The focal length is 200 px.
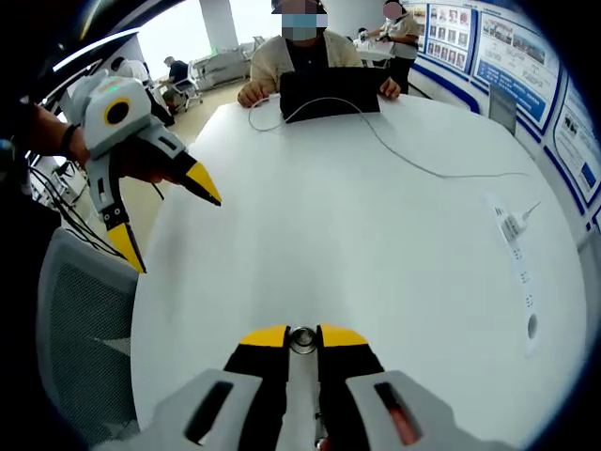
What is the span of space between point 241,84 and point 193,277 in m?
4.11

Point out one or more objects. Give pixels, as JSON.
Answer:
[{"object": "spring", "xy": [302, 339]}]

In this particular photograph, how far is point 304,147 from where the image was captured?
0.31m

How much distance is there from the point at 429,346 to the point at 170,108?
416.6cm

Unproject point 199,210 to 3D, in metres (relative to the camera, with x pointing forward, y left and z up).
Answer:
(0.258, 0.153, 0.032)

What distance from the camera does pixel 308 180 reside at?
0.27 metres

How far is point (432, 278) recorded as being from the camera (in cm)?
18.4

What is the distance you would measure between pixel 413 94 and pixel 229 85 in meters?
3.39

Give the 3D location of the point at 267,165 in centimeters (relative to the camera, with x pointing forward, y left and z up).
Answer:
(29.5, 5.9, 10.5)

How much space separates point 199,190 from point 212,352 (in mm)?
165

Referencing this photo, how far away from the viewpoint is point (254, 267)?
20.9 centimetres

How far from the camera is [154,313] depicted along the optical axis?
0.18m

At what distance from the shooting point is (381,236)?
21.7 cm

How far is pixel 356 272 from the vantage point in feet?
0.65

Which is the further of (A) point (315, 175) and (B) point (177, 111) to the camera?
(B) point (177, 111)

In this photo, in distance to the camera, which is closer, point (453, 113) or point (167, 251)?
point (167, 251)

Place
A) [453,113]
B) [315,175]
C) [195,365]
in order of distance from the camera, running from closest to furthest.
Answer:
[195,365]
[315,175]
[453,113]

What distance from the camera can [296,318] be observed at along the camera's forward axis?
0.18 meters
